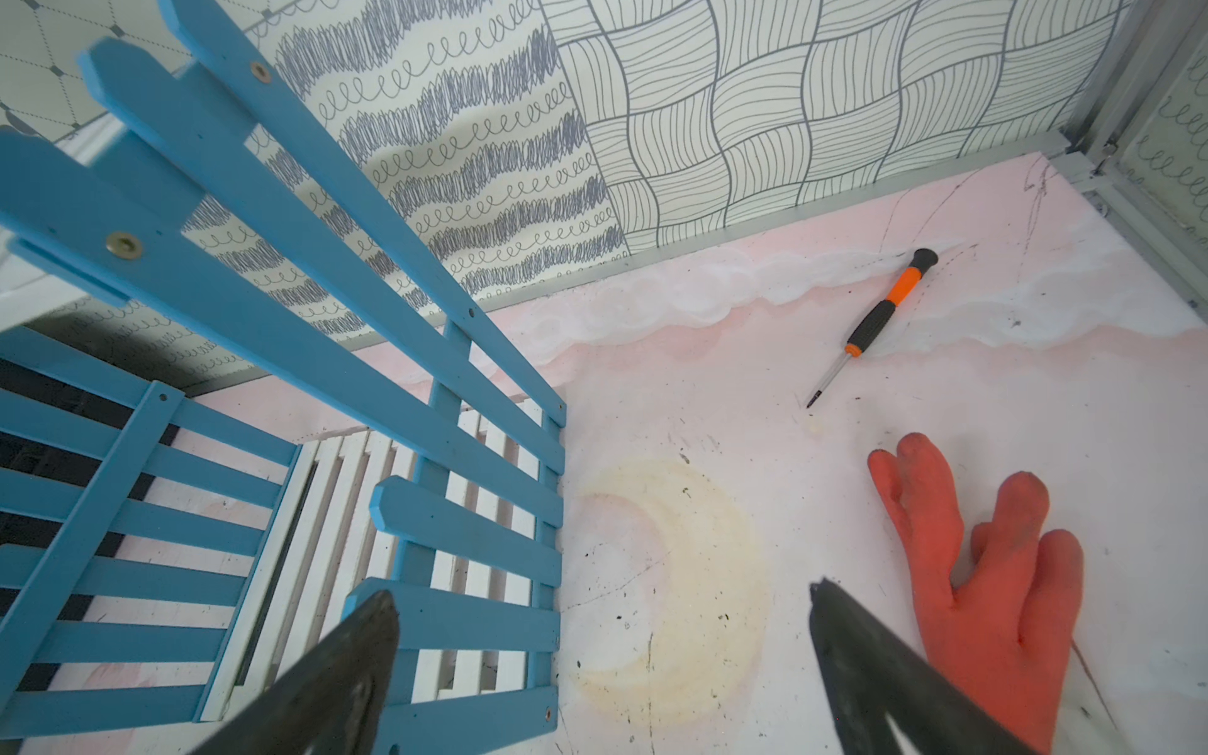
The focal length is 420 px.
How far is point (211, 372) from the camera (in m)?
0.600
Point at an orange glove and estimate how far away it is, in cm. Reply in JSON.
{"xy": [996, 627], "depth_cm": 19.4}
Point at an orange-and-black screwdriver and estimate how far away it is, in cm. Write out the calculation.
Location: (874, 321)
Edge pixels: (806, 406), (931, 250)
Span in the image = √((931 − 806)² + (406 − 250)²) = 200 px
Physical span ≈ 14.4 cm
Distance = focal length × physical span ÷ span in the image = 420 × 14.4 ÷ 200 = 30.2 cm
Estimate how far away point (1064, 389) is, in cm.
25.3
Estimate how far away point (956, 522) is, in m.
0.210
